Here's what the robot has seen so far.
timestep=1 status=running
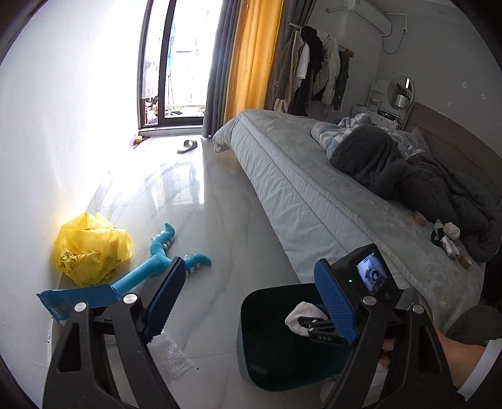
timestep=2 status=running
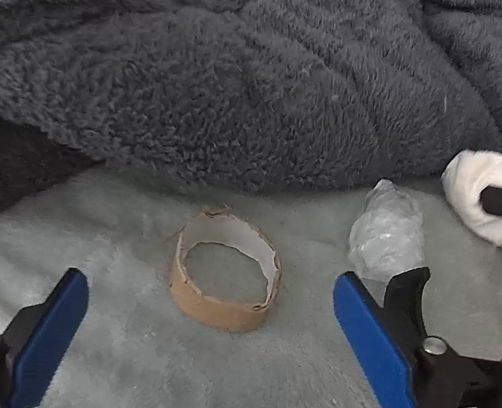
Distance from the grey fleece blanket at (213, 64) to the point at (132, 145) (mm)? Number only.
47
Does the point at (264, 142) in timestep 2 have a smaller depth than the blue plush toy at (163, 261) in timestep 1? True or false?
True
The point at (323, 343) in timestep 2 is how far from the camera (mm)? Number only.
135
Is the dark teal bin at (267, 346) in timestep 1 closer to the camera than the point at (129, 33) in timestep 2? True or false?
False
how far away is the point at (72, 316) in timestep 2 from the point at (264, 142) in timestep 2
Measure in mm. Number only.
106
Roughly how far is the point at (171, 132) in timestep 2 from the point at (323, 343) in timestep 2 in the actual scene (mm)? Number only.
107
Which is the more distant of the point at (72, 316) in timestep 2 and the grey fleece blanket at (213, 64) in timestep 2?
grey fleece blanket at (213, 64) in timestep 2
